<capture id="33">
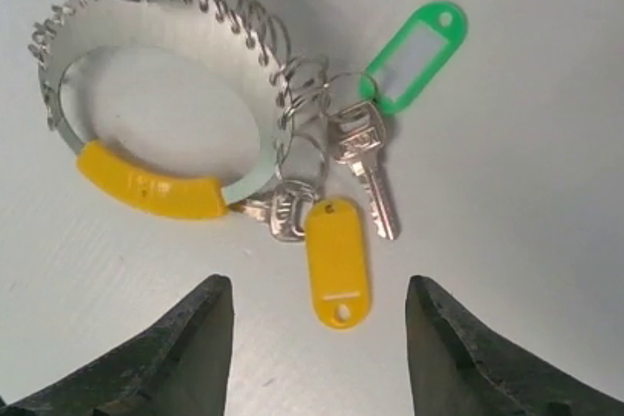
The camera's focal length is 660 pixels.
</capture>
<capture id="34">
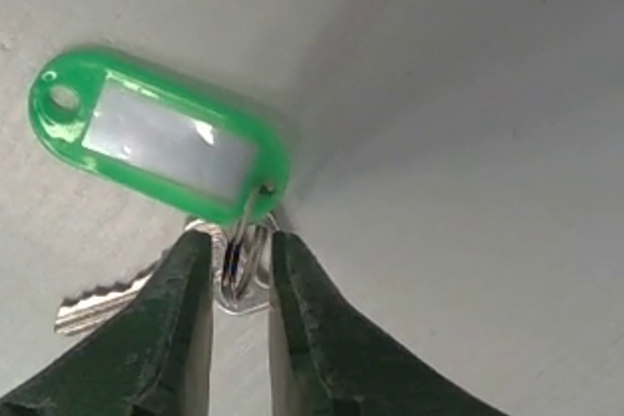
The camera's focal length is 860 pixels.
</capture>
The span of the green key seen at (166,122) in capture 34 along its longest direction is 49 millimeters.
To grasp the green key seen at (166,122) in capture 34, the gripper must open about 24 millimeters.
